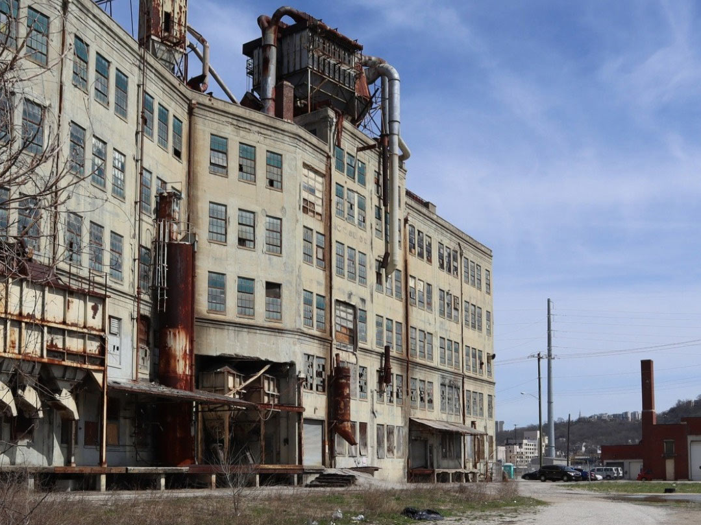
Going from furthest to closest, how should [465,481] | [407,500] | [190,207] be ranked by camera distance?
[465,481], [190,207], [407,500]

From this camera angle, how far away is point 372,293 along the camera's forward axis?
171ft

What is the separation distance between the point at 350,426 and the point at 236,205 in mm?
12687

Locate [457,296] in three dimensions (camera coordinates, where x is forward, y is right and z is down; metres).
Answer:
(65.94, 7.75, 2.47)

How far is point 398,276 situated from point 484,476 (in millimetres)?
19659

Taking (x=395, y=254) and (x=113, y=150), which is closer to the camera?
(x=113, y=150)

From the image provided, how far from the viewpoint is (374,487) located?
4009 centimetres

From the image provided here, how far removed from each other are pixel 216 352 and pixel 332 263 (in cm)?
963

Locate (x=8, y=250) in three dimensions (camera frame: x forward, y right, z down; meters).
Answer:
(8.86, -3.32, -0.12)

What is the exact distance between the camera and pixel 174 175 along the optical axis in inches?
1576

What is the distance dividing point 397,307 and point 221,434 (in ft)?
63.6

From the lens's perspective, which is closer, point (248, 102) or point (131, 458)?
point (131, 458)

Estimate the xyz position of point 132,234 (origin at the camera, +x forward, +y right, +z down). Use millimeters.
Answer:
(36101, -8656, -1119)

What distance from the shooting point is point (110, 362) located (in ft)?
110

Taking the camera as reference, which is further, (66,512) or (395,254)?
(395,254)

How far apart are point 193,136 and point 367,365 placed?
1679cm

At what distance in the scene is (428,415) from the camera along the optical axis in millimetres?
59586

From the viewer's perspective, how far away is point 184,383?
37.1 metres

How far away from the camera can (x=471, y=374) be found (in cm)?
6799

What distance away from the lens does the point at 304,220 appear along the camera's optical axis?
149 ft

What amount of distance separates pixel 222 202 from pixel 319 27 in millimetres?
15920

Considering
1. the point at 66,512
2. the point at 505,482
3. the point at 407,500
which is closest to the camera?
the point at 66,512

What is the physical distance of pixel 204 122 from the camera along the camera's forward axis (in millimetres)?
42117
